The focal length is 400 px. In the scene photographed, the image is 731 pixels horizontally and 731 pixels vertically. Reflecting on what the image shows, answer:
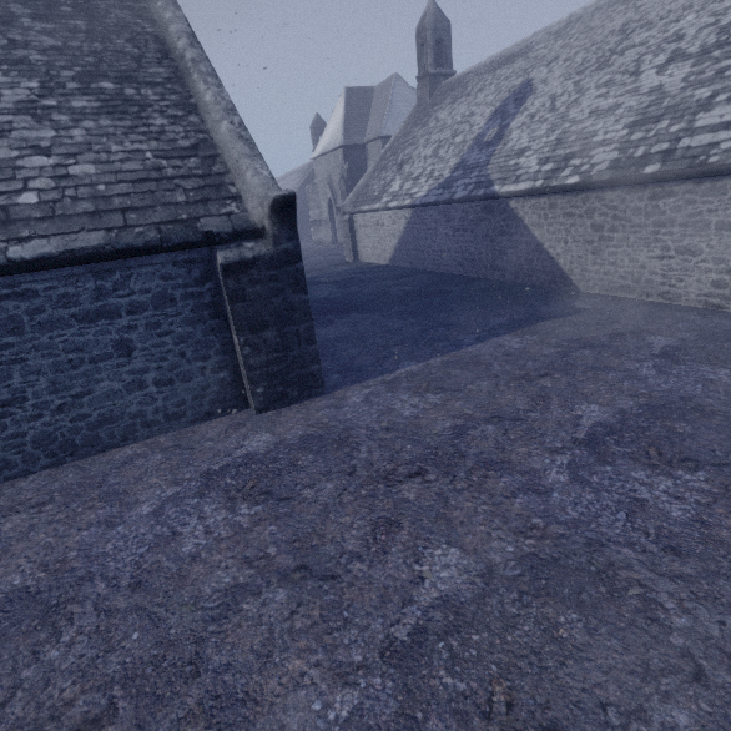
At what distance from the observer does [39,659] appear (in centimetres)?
314

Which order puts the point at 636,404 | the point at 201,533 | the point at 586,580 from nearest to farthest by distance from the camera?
the point at 586,580, the point at 201,533, the point at 636,404

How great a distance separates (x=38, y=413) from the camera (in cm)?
559

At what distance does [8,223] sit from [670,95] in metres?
13.8

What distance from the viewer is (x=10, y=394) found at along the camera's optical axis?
539 centimetres

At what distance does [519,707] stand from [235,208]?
254 inches

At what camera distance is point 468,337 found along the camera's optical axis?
8927 millimetres

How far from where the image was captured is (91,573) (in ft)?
12.8

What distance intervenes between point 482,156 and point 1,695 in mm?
17430

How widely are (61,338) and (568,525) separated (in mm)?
6539

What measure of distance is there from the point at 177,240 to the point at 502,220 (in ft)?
36.4

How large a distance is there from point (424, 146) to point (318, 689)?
862 inches

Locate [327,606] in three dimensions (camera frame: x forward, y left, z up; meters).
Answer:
(3.25, 0.31, -1.96)

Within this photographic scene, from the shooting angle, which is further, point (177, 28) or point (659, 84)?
point (659, 84)

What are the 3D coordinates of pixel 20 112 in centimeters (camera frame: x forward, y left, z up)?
(607, 522, 383)

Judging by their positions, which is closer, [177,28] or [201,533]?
[201,533]

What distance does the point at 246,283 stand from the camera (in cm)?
595

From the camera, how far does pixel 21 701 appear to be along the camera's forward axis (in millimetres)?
2867

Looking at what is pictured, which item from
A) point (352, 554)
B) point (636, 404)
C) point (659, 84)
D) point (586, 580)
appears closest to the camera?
point (586, 580)

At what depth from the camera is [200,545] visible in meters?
4.05

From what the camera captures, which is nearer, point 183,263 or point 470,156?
point 183,263

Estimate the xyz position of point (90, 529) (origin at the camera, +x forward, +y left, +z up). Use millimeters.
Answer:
(4488, 3071, -1832)

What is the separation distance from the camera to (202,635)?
3.16 meters
